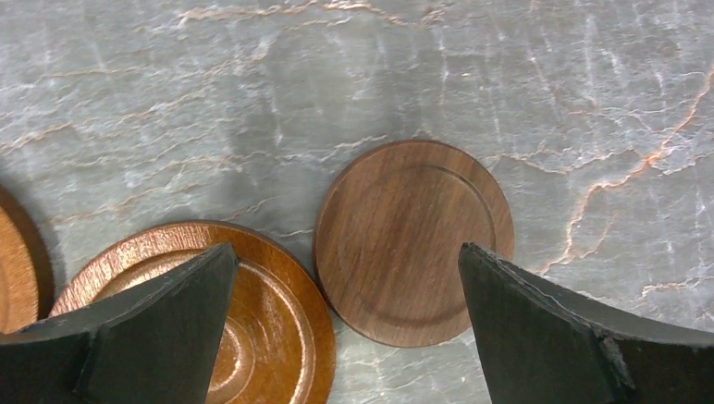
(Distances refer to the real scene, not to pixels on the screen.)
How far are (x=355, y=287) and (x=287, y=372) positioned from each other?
0.146ft

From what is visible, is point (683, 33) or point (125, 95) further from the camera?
point (683, 33)

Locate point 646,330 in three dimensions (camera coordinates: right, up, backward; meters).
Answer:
(0.049, -0.022, -0.068)

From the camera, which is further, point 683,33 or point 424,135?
point 683,33

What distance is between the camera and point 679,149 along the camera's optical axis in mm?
202

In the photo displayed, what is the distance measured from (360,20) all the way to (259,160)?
2.84 inches

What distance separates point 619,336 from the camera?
64mm

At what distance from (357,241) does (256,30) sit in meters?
0.10

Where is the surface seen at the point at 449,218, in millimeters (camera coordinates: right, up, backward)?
(40, -7, -174)

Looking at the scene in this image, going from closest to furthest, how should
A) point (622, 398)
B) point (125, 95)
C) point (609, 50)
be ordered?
point (622, 398) < point (125, 95) < point (609, 50)

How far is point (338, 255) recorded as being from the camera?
16.4 centimetres

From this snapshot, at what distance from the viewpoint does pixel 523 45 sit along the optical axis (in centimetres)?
18.2

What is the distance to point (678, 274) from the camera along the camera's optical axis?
20.6 cm

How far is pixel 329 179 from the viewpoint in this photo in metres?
0.17

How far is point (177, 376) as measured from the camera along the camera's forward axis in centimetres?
9.9

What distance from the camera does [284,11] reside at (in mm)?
162

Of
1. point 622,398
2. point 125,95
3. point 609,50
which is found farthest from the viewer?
point 609,50

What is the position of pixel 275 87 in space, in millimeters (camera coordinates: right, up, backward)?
(-33, 47, -163)

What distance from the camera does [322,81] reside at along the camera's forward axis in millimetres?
166

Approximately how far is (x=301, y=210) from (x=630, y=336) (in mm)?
125

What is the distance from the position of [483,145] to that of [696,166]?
118mm

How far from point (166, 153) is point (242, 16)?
63 mm

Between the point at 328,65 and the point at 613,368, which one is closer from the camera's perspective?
the point at 613,368
